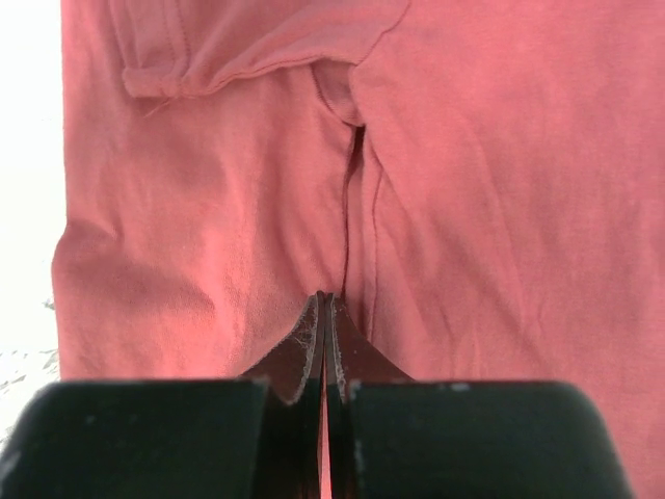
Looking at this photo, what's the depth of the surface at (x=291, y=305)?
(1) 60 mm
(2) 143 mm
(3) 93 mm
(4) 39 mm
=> (2) 143 mm
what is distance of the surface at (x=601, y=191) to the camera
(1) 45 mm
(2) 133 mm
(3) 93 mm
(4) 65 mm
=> (2) 133 mm
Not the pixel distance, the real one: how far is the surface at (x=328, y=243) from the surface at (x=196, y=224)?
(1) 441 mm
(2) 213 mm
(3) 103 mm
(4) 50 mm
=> (4) 50 mm
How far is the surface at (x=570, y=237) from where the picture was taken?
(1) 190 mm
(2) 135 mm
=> (2) 135 mm
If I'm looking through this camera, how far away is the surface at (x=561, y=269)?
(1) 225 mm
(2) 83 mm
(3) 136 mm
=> (3) 136 mm
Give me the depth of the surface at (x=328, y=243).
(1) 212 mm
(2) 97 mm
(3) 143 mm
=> (3) 143 mm
